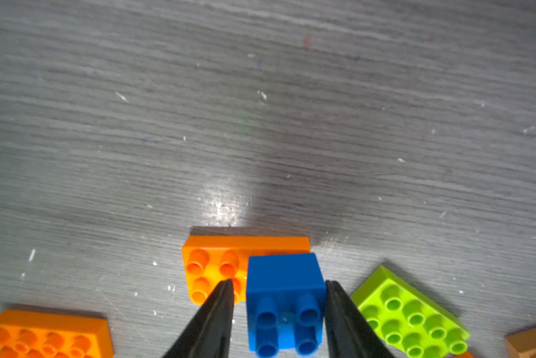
**Estimate the distance between the fingertips and the green brick @ (410,310). [meters]**
0.067

**Estimate the distance between the fingertips and the blue brick @ (282,271). [meters]**
0.010

